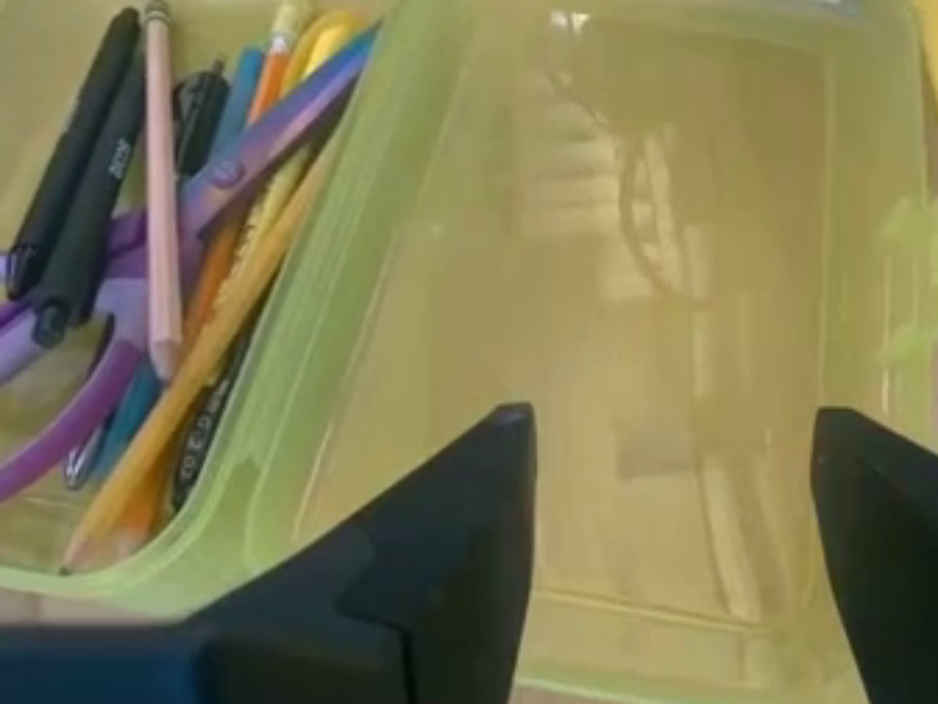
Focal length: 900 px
How far is the supply box located at [652, 288] from where the picture was taken?
Answer: 24.3cm.
Is the arm lined up on the supply box located at [652, 288], give or take 0.97cm? Return a boolean.
Answer: False
